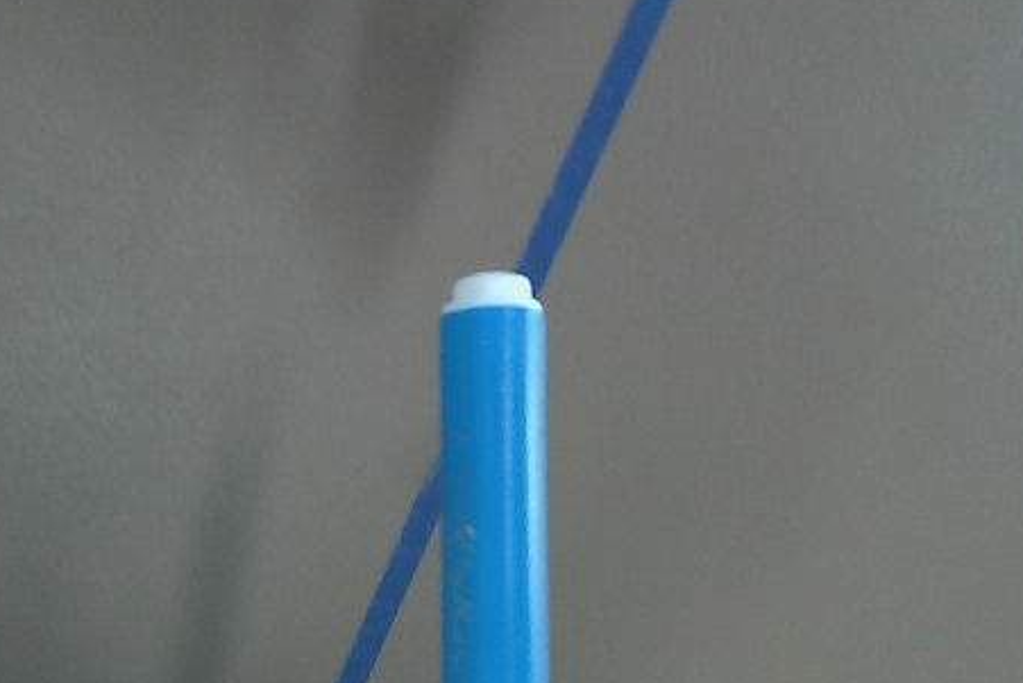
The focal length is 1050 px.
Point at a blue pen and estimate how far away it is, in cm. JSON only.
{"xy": [491, 325], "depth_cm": 13.9}
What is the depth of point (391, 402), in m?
0.300
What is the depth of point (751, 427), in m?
0.335
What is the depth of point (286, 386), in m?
0.289
